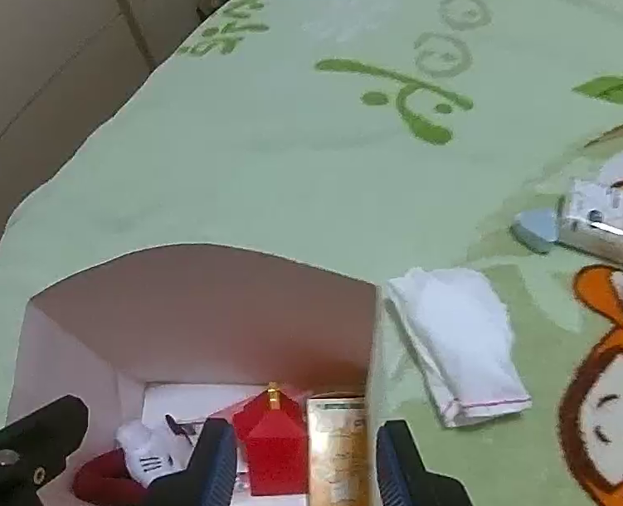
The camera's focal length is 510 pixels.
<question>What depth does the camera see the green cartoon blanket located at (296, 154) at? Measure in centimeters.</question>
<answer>51.0 centimeters</answer>
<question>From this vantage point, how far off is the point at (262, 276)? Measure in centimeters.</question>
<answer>25.8 centimeters</answer>
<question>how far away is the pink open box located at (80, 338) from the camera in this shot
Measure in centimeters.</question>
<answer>29.9 centimeters</answer>
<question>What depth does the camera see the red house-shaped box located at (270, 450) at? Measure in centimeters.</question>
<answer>29.9 centimeters</answer>
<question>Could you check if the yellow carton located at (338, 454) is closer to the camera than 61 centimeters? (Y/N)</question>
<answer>Y</answer>
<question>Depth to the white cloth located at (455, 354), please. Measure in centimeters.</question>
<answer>34.2 centimeters</answer>
